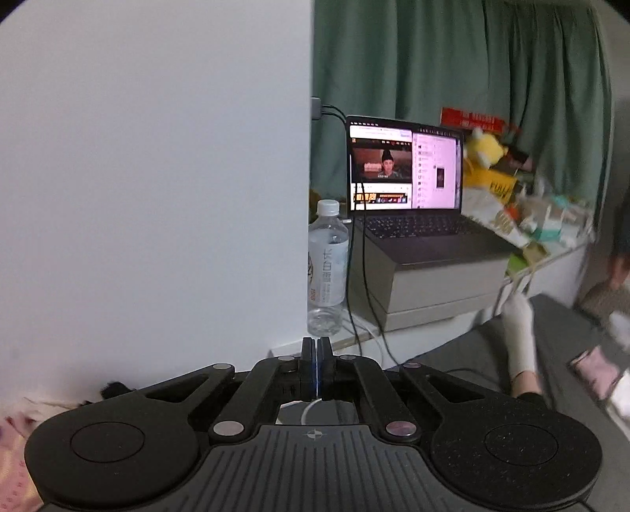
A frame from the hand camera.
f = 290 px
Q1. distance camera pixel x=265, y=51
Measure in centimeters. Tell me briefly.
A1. Somewhere near 28.4 centimeters.

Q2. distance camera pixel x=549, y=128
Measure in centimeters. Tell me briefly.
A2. Somewhere near 106.0 centimeters.

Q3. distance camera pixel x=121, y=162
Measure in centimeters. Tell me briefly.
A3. Somewhere near 27.1 centimeters.

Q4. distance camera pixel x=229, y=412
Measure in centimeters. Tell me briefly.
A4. Somewhere near 6.7 centimeters.

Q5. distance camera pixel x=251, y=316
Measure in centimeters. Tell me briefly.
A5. Somewhere near 42.0 centimeters.

